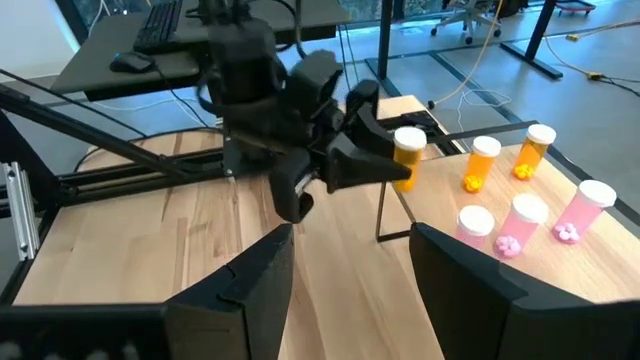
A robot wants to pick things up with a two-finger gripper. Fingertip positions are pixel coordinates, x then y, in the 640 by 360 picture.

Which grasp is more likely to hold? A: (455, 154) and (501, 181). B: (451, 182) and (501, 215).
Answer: A

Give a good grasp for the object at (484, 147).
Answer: [[458, 158], [503, 171]]

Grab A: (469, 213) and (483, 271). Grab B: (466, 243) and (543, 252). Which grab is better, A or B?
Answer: A

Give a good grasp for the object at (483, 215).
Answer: [[440, 227], [497, 251]]

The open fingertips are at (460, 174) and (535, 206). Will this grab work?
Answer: No

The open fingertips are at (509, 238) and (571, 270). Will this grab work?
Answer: No

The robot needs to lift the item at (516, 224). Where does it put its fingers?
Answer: [[491, 214], [547, 241]]

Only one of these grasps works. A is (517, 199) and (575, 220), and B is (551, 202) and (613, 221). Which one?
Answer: B

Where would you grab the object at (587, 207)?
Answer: [[552, 210], [610, 214]]

